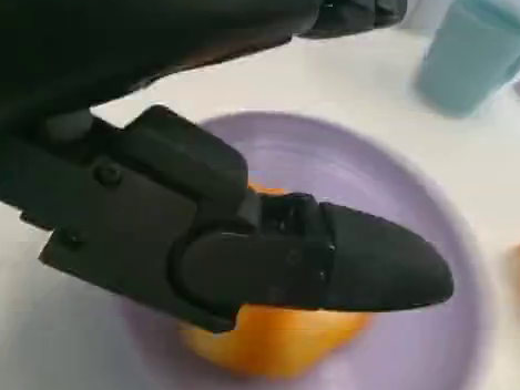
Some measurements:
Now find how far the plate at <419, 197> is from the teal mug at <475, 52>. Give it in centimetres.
14.8 centimetres
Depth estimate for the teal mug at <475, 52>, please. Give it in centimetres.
35.9 centimetres
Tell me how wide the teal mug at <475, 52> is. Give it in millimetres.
106 millimetres
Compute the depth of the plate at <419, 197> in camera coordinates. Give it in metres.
0.280 metres
